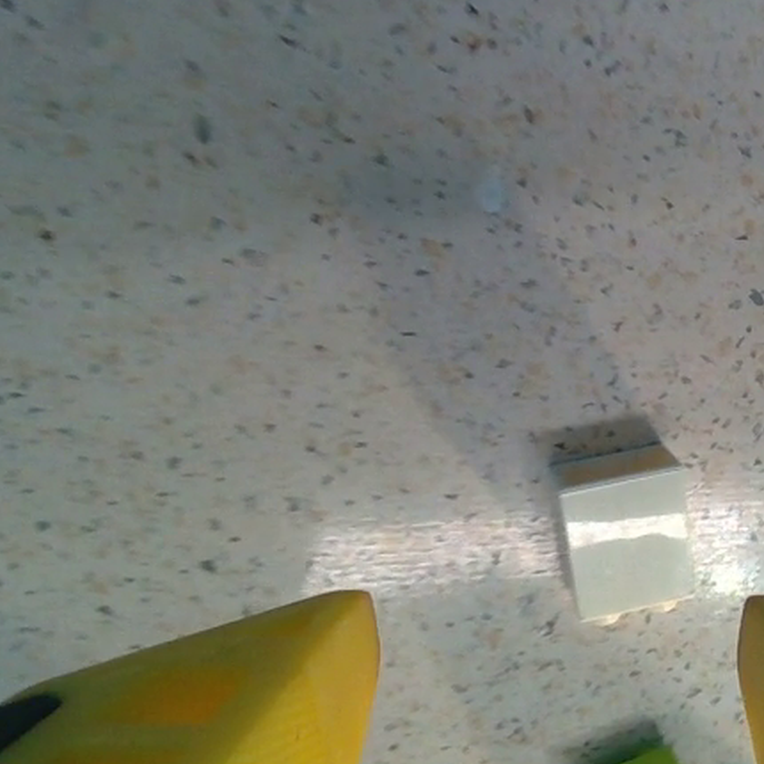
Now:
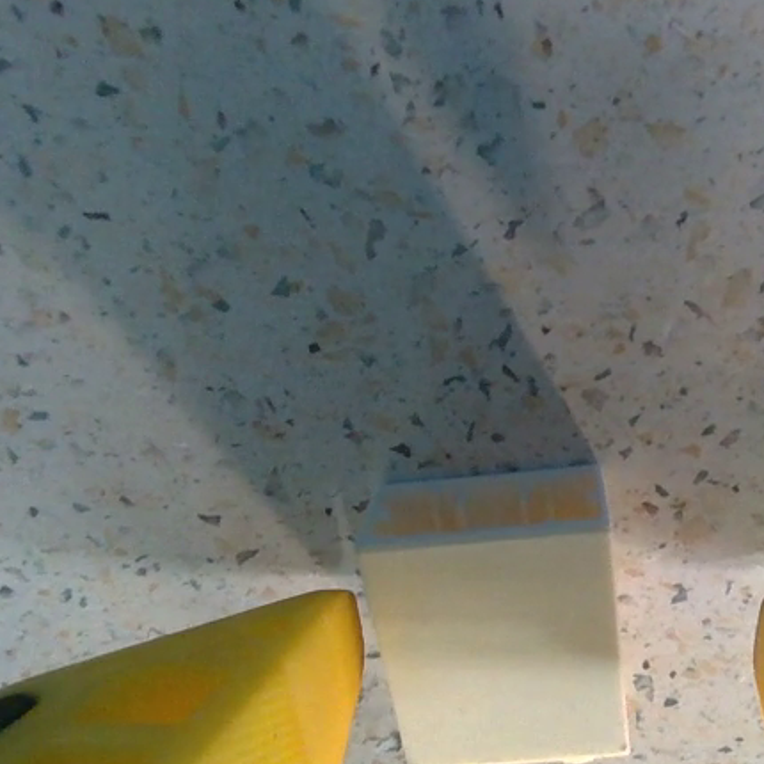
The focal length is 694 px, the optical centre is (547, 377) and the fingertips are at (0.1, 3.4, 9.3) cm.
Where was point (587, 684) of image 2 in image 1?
[665, 548]
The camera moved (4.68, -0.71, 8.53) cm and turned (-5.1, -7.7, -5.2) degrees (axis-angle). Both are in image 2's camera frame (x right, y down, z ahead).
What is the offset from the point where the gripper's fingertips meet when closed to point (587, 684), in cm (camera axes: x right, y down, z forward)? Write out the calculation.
Same point in image 1: (665, 548)
Lens distortion: small
Corrected for the turn = (665, 548) rotated by (5.1, 7.7, 5.2) degrees = (747, 502)
Disparity in y = 502 − 684 = -182 px
Pixels from centre = 502 − 377 = 125 px
Depth = (focal length × move down − pixels from centre × move ahead) ÷ disparity = (694 × (-0.71) − 125 × 8.53) ÷ (-182) = (-492.74 − 1066.25) ÷ (-182) = -1558.99 ÷ (-182) = 8.6 cm
Right of the camera = (x − centre x) × depth ÷ focal length = (587 − 547) × 8.6 ÷ 694 = 0.5 cm
Down from the camera = (y − centre y) × depth ÷ focal length = (684 − 377) × 8.6 ÷ 694 = 3.8 cm
From the fingertips = (right, down, depth) − fingertips = (0.5, 3.8, 8.6) − (0.1, 3.4, 9.3) = (0.4, 0.4, -0.7) cm
Is that point where the fingertips would close? yes
